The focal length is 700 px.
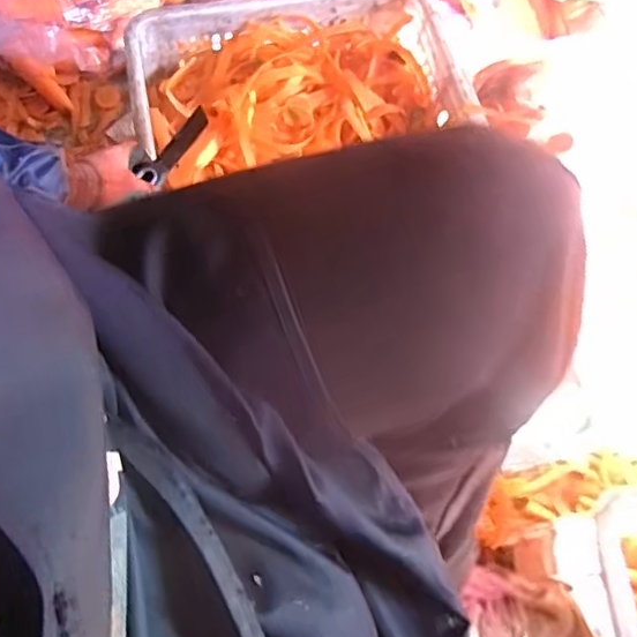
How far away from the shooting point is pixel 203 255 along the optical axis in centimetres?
35.8

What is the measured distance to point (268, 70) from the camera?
0.766m

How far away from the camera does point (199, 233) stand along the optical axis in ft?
1.182

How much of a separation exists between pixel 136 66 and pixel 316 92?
21.2cm

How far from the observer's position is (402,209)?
34.2cm

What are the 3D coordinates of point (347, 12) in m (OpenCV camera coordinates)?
(0.034, -0.362, 0.807)

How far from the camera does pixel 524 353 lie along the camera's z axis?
14.13 inches

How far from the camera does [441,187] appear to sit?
1.111 feet

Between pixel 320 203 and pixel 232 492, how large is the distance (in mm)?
156

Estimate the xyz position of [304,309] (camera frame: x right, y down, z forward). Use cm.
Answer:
(-1.0, -0.6, 35.3)

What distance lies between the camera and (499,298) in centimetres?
34.5

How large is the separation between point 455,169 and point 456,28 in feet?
2.407

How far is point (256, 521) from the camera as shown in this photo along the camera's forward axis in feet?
1.266

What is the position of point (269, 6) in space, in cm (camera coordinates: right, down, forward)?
(-5.6, -36.2, 77.5)

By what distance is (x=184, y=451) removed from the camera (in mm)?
369
